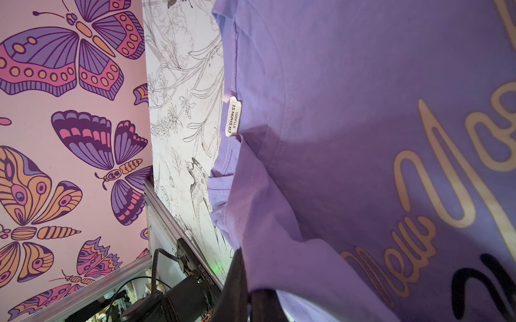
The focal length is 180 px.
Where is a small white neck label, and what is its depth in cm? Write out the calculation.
Location: (235, 105)
Endpoints: (231, 135), (236, 99)
Size in pixels = √((236 − 231)² + (135 − 99)²) = 36 px
Physical size ≈ 3.9 cm
Depth = focal length × physical size ÷ size in pixels = 180 × 3.9 ÷ 36 = 19.5 cm
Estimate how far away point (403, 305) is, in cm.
12.1
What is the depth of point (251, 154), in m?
0.181
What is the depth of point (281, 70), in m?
0.152
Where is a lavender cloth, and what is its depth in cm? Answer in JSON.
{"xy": [362, 198], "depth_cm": 12.7}
